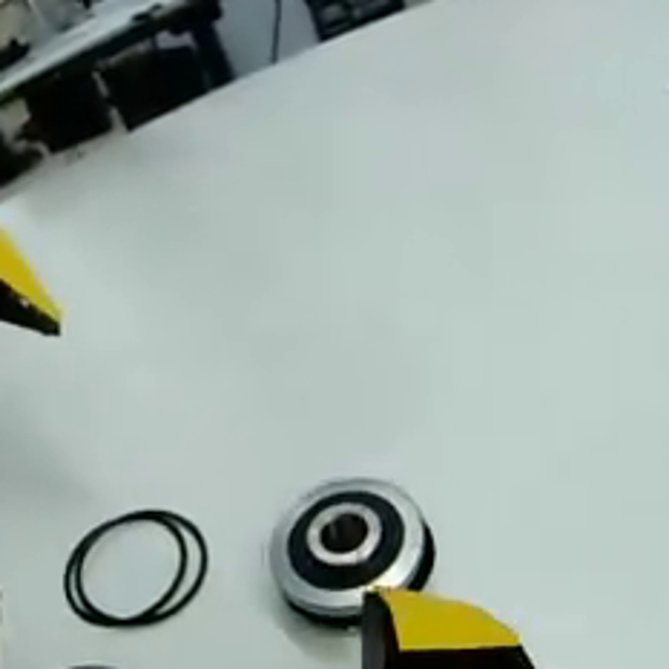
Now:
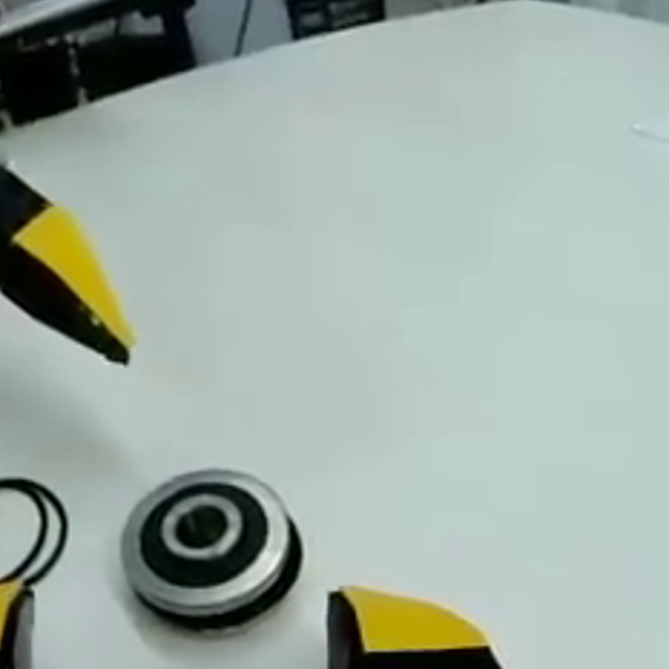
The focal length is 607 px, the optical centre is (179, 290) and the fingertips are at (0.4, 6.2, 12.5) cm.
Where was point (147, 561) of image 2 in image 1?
[297, 570]
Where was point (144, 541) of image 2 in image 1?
[292, 552]
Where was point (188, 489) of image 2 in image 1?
[327, 499]
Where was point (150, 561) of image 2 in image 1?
[300, 570]
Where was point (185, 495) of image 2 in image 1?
[325, 505]
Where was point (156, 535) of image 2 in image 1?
[302, 545]
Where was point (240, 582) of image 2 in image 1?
[384, 582]
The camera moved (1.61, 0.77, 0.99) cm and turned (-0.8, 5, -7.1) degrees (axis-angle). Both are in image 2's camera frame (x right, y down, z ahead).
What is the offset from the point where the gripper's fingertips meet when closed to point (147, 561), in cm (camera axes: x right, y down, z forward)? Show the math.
In image 1: (297, 570)
Lens distortion: too large to triangulate
Depth by eye ≈ 13.4 cm
Right of the camera ≈ -0.8 cm
Down from the camera ≈ 6.4 cm
Offset = (right, down, depth) - fingertips = (-0.8, 6.4, 13.4) - (0.4, 6.2, 12.5) = (-1.2, 0.2, 0.9) cm
Between the fingers? maybe
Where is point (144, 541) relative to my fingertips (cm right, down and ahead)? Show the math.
In image 1: (292, 552)
Lens distortion: too large to triangulate
Depth by eye ≈ 13.8 cm
Right of the camera ≈ -0.8 cm
Down from the camera ≈ 6.1 cm
Offset = (right, down, depth) - fingertips = (-0.8, 6.1, 13.8) - (0.4, 6.2, 12.5) = (-1.2, -0.1, 1.3) cm
Between the fingers? maybe
